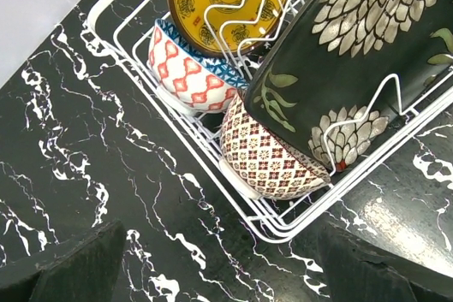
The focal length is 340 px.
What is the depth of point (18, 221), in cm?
46.4
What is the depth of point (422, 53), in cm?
29.6
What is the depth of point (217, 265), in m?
0.380
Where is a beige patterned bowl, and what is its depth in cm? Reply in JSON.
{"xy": [257, 164], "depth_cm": 26.1}
